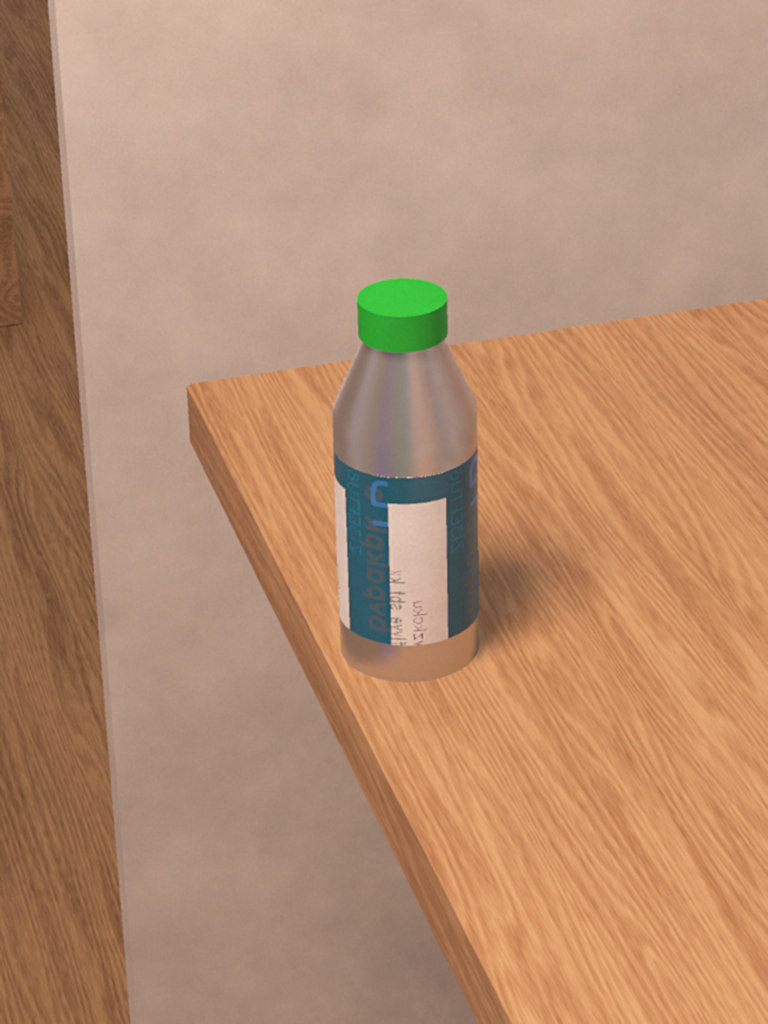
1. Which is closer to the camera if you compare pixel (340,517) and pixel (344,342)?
pixel (340,517)
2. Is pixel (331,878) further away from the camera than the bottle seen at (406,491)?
yep
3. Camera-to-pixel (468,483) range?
about 40.2 inches
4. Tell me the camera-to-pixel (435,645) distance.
about 41.0 inches
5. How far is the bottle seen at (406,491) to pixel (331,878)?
about 26.5 inches
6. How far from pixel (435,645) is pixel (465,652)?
about 0.6 inches
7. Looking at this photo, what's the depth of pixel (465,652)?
about 41.4 inches
